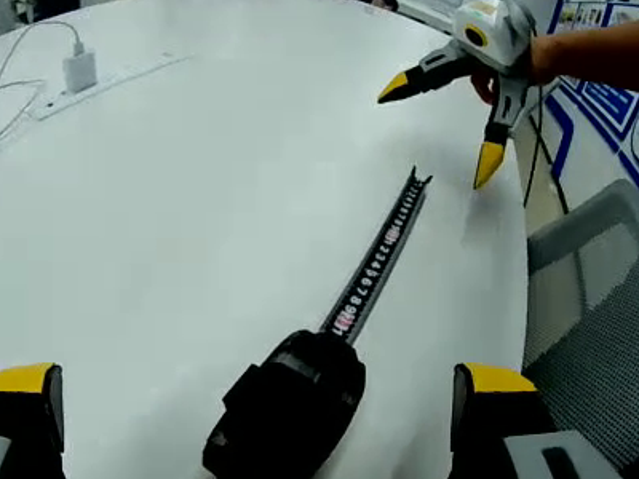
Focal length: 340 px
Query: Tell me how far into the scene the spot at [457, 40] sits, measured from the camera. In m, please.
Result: 0.302
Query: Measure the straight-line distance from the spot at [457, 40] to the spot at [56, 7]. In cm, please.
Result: 290.5
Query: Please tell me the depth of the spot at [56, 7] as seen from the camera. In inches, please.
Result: 60.0
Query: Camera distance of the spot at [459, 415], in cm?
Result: 9.4
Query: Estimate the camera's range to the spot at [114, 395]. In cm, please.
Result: 15.4
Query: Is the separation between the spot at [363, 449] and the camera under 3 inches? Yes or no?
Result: no
